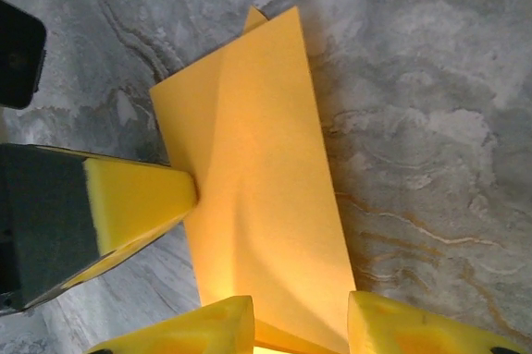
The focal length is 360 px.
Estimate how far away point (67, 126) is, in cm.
25.6
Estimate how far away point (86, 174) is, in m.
0.125
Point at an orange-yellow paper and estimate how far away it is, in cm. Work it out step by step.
Position in the image: (237, 114)
Opposite edges: (223, 47), (286, 350)
Size in pixels = sqrt((286 - 223)**2 + (350 - 47)**2) = 309 px
Physical size ~ 11.0 cm
Distance from the camera = focal length * physical size / size in pixels = 360 * 11.0 / 309 = 12.8 cm
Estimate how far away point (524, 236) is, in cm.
7.4
